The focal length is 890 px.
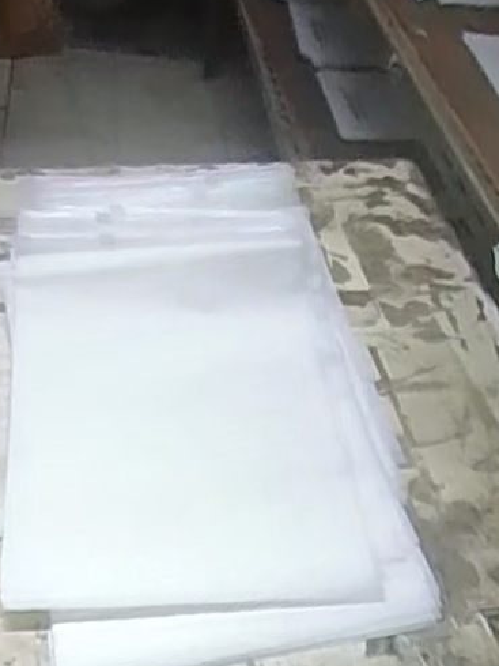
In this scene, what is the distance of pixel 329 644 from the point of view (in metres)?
0.579

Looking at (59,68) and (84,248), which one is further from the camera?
(59,68)

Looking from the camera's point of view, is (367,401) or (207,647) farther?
(367,401)

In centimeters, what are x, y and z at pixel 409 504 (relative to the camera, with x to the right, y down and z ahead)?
(11.8, 12.6, 66.4)

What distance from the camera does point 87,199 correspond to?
81.7 cm

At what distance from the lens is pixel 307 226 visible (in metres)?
0.818

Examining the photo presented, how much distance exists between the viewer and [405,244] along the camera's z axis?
89.0 cm

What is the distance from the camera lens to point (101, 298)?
0.746 meters

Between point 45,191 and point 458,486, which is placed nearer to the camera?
point 458,486

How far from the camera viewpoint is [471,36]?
1.106m

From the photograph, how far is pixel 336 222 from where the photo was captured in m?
0.896

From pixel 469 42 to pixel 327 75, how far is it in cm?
69.5

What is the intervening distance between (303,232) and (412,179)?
0.223 meters

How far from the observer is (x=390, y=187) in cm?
96.0

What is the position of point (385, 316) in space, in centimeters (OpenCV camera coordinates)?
(12.1, -1.5, 81.1)

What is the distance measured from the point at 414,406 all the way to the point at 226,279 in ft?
0.621

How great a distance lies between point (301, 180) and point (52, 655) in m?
0.553

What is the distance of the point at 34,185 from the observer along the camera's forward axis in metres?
0.857

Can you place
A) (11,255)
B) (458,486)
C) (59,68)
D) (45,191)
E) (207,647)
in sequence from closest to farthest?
1. (207,647)
2. (458,486)
3. (11,255)
4. (45,191)
5. (59,68)

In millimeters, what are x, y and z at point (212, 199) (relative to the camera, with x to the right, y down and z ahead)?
(-35, -125, 838)

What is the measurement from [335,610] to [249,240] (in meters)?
0.336

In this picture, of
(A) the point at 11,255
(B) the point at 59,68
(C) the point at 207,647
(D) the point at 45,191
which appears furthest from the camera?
(B) the point at 59,68
